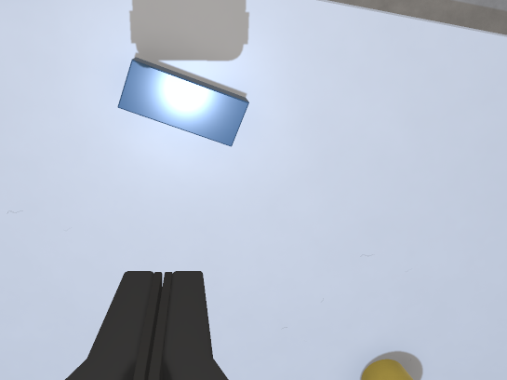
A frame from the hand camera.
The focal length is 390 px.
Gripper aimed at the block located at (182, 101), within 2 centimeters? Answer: yes
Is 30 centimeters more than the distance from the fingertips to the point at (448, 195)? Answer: no
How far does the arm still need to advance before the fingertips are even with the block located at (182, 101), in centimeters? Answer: 26.3 centimeters along the approach axis.
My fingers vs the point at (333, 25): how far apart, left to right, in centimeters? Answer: About 13.5 centimeters right.
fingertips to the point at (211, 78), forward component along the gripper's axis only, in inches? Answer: That'd be 11.4 inches.
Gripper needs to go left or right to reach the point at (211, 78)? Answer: It's right for the point at (211, 78).
